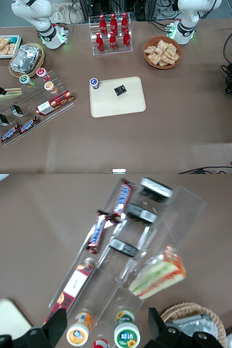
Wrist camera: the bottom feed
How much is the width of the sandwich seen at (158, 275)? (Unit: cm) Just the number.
6.9

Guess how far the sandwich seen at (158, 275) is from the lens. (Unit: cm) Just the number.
27.5

